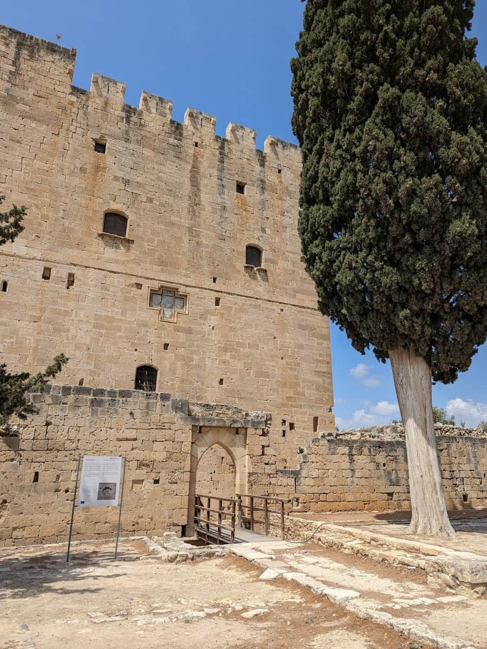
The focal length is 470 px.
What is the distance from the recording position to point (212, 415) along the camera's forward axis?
440 inches

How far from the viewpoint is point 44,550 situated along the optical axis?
27.5 feet

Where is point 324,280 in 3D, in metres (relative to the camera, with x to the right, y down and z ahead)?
(1.91, -1.04, 11.20)

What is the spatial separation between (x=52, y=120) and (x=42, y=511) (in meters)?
12.2

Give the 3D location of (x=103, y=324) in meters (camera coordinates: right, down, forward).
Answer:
(-4.27, -0.01, 14.41)

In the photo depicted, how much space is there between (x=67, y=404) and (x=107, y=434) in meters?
1.03

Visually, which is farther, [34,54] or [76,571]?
[34,54]

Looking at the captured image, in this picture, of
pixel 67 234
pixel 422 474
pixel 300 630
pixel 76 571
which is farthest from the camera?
pixel 67 234

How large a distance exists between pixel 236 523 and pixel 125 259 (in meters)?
8.74

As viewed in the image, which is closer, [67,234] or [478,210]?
[478,210]

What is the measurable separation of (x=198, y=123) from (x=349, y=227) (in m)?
10.2

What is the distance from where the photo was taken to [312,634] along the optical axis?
163 inches

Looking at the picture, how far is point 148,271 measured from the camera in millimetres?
15625

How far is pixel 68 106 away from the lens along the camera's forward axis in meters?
15.8

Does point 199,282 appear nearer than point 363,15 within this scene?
No

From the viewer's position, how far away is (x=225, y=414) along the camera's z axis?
448 inches

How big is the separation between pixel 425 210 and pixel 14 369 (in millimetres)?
10957

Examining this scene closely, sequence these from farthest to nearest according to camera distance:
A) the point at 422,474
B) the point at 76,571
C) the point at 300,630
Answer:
the point at 422,474, the point at 76,571, the point at 300,630

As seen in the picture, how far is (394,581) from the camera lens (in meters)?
5.96

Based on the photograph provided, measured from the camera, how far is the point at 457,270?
31.6ft

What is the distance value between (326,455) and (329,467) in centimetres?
34

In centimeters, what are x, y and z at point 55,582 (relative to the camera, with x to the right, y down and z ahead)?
(-240, 330, 604)

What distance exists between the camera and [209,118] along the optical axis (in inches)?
723
